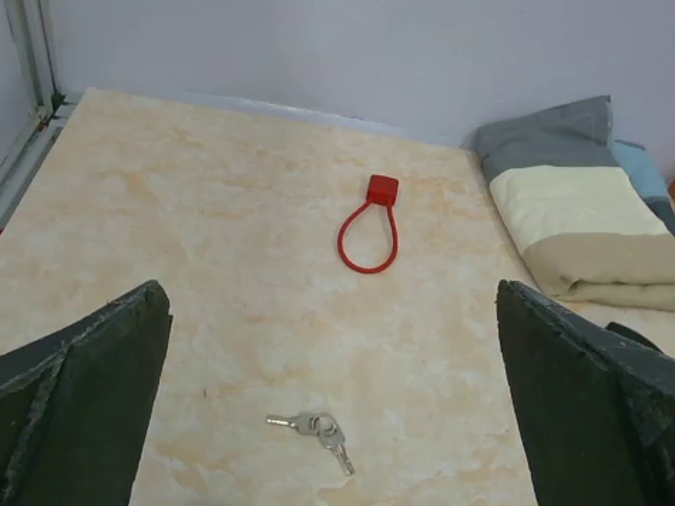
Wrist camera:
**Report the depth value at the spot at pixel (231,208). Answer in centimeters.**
Its depth is about 58.5 cm.

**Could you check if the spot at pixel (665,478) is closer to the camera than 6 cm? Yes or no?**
no

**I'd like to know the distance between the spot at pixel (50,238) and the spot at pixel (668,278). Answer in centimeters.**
Close to 62.5 cm.

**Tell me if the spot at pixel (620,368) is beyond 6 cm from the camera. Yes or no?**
yes

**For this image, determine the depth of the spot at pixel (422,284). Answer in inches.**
Looks like 22.4 in.

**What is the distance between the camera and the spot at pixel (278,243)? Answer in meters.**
It's 0.567 m away.

